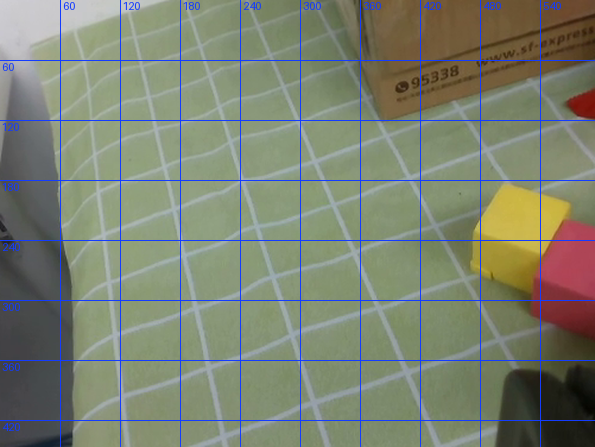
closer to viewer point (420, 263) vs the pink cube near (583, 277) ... the pink cube near (583, 277)
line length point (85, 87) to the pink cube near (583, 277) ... 0.392 m
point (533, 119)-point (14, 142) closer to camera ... point (533, 119)
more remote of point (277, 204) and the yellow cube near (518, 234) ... point (277, 204)
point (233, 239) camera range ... 0.428 m
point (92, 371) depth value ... 0.390 m
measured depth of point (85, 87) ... 0.556 m
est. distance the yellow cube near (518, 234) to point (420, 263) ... 0.059 m
